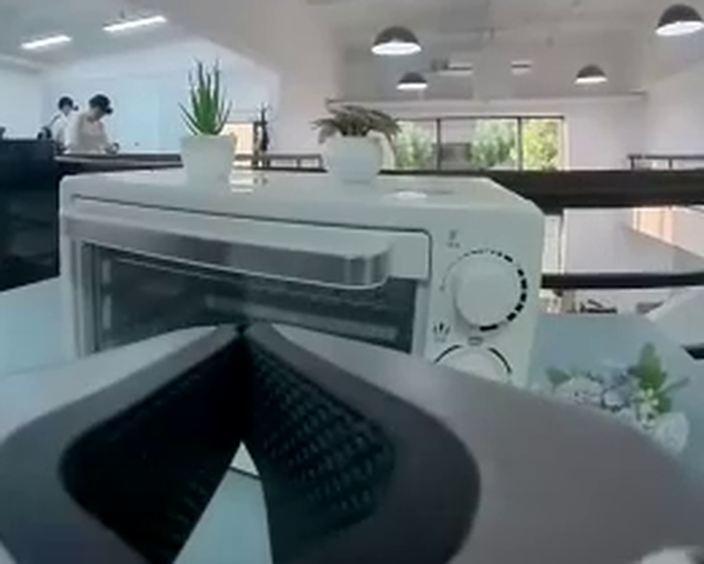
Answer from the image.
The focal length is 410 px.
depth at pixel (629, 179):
814 mm.
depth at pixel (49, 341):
550 mm.
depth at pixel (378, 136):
379 mm.
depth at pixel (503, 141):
5788 mm.
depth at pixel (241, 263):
284 mm.
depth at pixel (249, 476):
385 mm.
